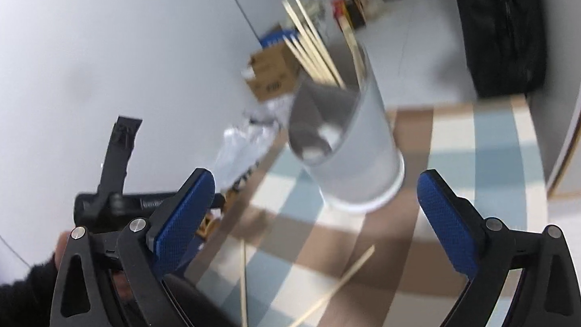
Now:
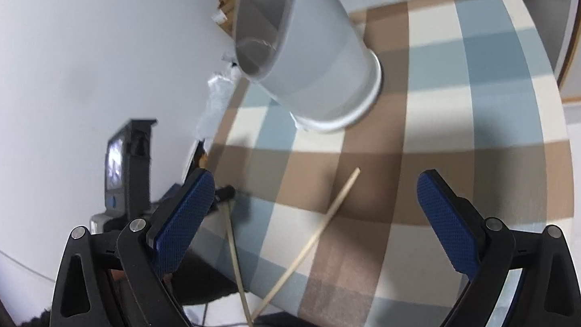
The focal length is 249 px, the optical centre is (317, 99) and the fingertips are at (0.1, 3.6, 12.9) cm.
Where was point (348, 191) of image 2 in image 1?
[362, 264]
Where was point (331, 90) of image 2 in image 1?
[364, 183]
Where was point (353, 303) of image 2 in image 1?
out of view
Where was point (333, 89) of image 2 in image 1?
[366, 182]
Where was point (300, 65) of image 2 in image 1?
[348, 162]
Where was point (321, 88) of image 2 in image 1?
[357, 180]
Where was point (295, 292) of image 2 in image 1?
out of view
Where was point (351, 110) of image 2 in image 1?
[373, 198]
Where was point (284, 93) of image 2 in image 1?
[325, 177]
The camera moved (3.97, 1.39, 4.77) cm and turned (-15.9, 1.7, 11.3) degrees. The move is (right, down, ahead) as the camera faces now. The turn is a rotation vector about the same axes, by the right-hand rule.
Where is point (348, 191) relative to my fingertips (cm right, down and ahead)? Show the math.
Match in image 1: (362, 264)
Lens distortion: too large to triangulate
Depth ~ 21.0 cm
Right of the camera ~ 2.7 cm
Down from the camera ~ 8.2 cm
Offset = (right, down, depth) - fingertips = (2.7, 8.2, 21.0) - (0.1, 3.6, 12.9) = (2.6, 4.6, 8.1) cm
Would closing now pinch that exact spot? no
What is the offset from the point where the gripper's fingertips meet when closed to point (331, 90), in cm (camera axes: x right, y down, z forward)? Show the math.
Match in image 1: (364, 183)
Lens distortion: too large to triangulate
Depth ~ 21.5 cm
Right of the camera = (x - centre x) * depth / focal length = (331 - 317) * 21.5 / 249 = 1.2 cm
Down from the camera = (y - centre y) * depth / focal length = (90 - 99) * 21.5 / 249 = -0.8 cm
Offset = (right, down, depth) - fingertips = (1.2, -0.8, 21.5) - (0.1, 3.6, 12.9) = (1.1, -4.4, 8.6) cm
Would closing now pinch that exact spot? no
